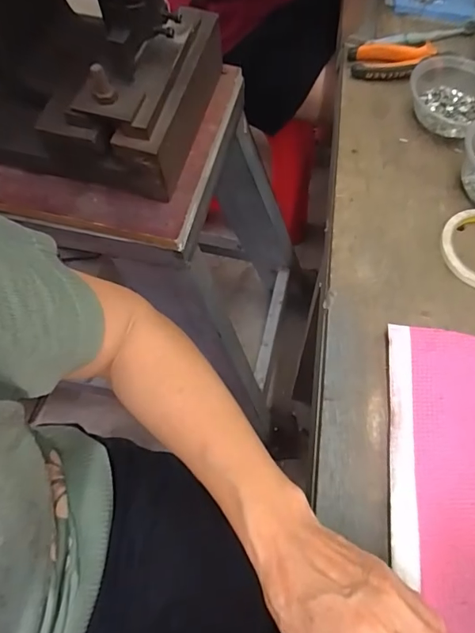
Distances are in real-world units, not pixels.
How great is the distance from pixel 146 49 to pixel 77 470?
0.425 m

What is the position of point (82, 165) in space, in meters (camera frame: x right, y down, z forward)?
(-0.161, -0.167, 0.523)

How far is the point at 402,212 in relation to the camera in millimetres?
466

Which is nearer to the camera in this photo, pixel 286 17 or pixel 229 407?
pixel 229 407

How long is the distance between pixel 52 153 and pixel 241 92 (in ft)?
0.912

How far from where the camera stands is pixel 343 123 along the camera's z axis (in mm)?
521

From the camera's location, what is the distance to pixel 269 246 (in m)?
1.005

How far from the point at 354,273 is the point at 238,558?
32.8 cm

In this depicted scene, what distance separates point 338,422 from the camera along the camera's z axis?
38.0 centimetres

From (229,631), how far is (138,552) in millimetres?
132

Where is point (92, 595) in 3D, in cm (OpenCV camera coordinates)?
(-11.7, 23.7, 41.8)

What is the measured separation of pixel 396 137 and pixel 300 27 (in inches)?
23.64

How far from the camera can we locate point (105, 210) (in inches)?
20.94

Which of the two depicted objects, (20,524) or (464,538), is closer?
(20,524)

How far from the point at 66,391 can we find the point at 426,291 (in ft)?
2.736

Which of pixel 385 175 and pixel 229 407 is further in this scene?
pixel 385 175

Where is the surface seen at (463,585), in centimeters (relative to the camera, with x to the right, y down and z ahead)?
(16.8, 19.6, 31.3)

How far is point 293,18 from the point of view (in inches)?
36.59

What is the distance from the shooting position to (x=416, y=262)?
44.1 centimetres

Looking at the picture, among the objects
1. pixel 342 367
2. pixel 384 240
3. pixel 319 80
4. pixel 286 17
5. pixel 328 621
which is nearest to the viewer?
pixel 328 621

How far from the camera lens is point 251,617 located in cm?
48.8

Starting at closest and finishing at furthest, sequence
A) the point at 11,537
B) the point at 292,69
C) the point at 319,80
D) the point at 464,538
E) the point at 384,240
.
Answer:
the point at 11,537 < the point at 464,538 < the point at 384,240 < the point at 319,80 < the point at 292,69

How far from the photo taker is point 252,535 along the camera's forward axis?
0.291 meters
